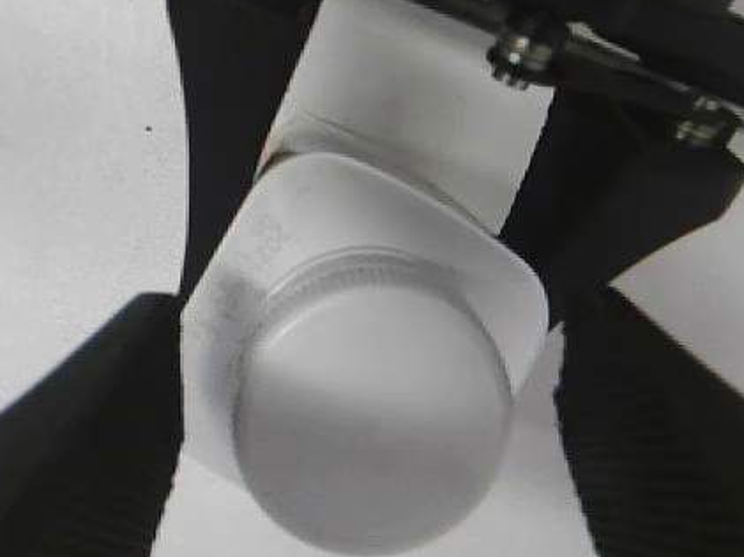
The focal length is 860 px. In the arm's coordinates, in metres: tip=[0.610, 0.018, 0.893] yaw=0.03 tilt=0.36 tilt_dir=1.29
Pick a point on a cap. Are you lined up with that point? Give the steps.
Cap: pixel (373, 402)
Spot straight below the gripper: (376, 358)
Offset right in the picture ≈ -0.003 m
Offset up in the picture ≈ -0.001 m
Picture right, in the arm's axes = (cos(yaw), sin(yaw)) = (cos(0.03), sin(0.03)) = (1.000, 0.030)
Picture up, in the arm's axes = (-sin(yaw), cos(yaw)) = (-0.030, 1.000)
Move = offset right × picture right + offset up × picture up = -0.003 × (1.000, 0.030) + (-0.001) × (-0.030, 1.000) = (-0.003, -0.001) m
New position = tip + move = (0.610, 0.018) + (-0.003, -0.001) = (0.607, 0.017) m
Distance to move = √((-0.003)² + (-0.001)²) = 0.003 m
Lined up (within 0.02 m)? 0.003 < 0.02, so yes
